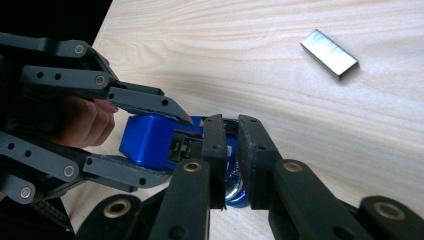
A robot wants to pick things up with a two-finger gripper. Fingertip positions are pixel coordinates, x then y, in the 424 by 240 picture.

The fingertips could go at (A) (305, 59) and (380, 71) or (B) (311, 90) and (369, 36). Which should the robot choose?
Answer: B

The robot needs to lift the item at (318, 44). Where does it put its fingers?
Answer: [[304, 76], [355, 34]]

